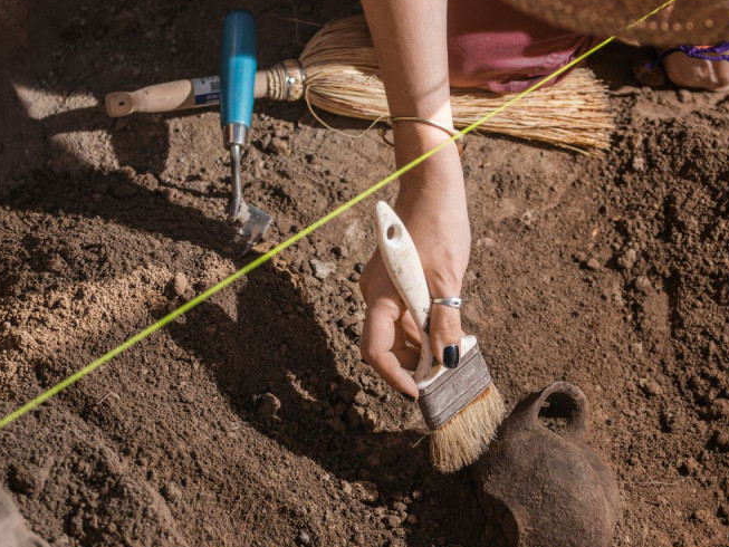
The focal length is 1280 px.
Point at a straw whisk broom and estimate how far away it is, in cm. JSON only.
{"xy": [363, 92], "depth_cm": 121.8}
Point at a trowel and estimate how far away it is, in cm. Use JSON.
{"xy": [241, 116], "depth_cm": 113.7}
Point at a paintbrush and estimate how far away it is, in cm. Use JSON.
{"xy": [437, 384], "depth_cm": 98.4}
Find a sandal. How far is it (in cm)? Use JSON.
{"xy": [717, 61], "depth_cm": 123.1}
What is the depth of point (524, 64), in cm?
122.9
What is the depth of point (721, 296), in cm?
110.2
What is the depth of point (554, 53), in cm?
124.3
